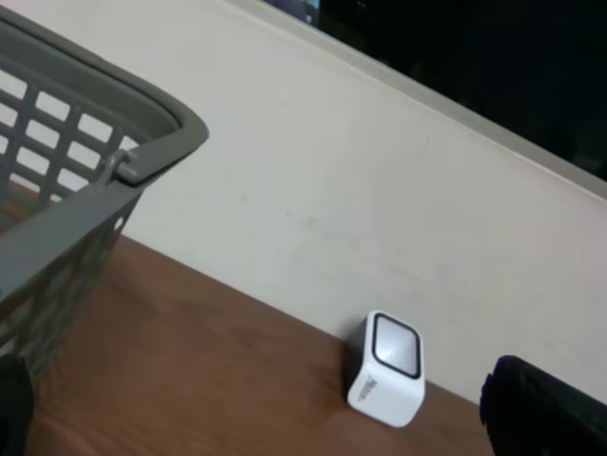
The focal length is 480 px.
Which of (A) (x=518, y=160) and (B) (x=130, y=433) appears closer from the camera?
(B) (x=130, y=433)

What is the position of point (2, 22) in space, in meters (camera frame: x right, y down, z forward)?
(-0.213, -0.145, 0.310)

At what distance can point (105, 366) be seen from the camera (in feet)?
1.482

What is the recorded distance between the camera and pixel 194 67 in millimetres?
595

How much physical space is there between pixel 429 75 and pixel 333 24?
14.5cm

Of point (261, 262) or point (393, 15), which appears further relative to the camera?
point (261, 262)

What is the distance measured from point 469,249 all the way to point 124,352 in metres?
0.469

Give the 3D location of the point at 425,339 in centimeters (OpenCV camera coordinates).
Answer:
(17.8, 16.5, 72.8)

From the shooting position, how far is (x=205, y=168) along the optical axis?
641 mm

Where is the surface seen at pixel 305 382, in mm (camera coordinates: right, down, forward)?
(1, 191, 596)

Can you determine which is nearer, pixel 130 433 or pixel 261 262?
pixel 130 433

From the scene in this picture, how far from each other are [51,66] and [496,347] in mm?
684

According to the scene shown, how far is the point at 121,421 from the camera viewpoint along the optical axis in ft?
1.339

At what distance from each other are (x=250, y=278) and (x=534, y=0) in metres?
0.522

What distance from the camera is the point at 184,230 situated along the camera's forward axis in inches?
26.42

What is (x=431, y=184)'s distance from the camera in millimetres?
648

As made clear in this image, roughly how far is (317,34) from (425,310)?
41.2cm

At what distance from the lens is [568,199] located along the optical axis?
2.152 ft

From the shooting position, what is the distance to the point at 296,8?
61.4 centimetres

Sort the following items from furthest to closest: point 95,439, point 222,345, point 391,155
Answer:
point 391,155
point 222,345
point 95,439

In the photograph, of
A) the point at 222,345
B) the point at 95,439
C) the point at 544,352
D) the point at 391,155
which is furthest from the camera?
the point at 544,352

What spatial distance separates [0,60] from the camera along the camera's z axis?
1.042 feet

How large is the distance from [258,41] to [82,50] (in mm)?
299
